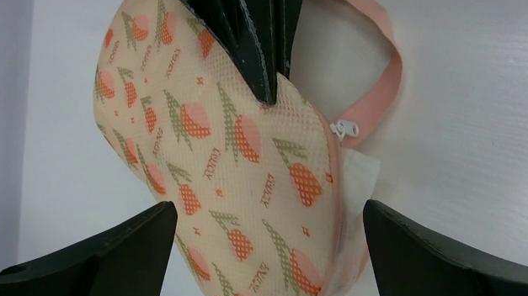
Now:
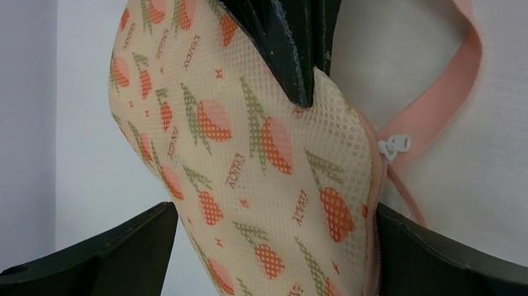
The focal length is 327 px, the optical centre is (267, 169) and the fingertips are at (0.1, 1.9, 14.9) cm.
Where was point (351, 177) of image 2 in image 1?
[313, 153]
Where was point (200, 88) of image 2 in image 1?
[182, 93]
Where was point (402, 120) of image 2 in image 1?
[349, 115]
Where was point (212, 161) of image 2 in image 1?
[193, 157]
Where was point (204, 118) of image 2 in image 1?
[186, 118]
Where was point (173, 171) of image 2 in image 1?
[157, 168]
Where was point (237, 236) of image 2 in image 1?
[213, 224]
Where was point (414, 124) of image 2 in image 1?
[359, 118]
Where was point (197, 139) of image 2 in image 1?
[180, 137]
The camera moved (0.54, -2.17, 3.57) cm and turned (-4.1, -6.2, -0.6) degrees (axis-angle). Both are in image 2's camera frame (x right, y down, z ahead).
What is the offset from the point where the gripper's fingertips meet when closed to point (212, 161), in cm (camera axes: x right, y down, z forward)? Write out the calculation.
Match in image 1: (193, 157)
Lens distortion: small
Corrected for the turn = (193, 157) rotated by (4.1, 6.2, 0.6) degrees = (229, 133)
Disparity in y = 133 - 161 = -28 px
Pixels from centre = 133 - 169 = -36 px
Depth = (focal length * move down - pixels from centre * move ahead) / disparity = (327 * (-2.17) - (-36) * 3.57) / (-28) = (-709.59 - (-128.52)) / (-28) = -581.07 / (-28) = 20.8 cm
Right of the camera = (x - centre x) * depth / focal length = (212 - 267) * 20.8 / 327 = -3.5 cm
Down from the camera = (y - centre y) * depth / focal length = (161 - 169) * 20.8 / 327 = -0.5 cm
Offset = (right, down, depth) - fingertips = (-3.5, -0.5, 20.8) - (0.1, 1.9, 14.9) = (-3.6, -2.4, 5.9) cm
Between the fingers? no
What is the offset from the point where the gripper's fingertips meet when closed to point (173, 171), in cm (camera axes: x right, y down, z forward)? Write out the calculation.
Match in image 1: (157, 168)
Lens distortion: small
Corrected for the turn = (157, 168) rotated by (4.1, 6.2, 0.6) degrees = (195, 144)
Disparity in y = 144 - 171 = -27 px
Pixels from centre = 144 - 169 = -25 px
Depth = (focal length * move down - pixels from centre * move ahead) / disparity = (327 * (-2.17) - (-25) * 3.57) / (-27) = (-709.59 - (-89.25)) / (-27) = -620.34 / (-27) = 23.0 cm
Right of the camera = (x - centre x) * depth / focal length = (173 - 267) * 23.0 / 327 = -6.6 cm
Down from the camera = (y - centre y) * depth / focal length = (171 - 169) * 23.0 / 327 = 0.1 cm
Offset = (right, down, depth) - fingertips = (-6.6, 0.1, 23.0) - (0.1, 1.9, 14.9) = (-6.7, -1.8, 8.1) cm
Between the fingers? no
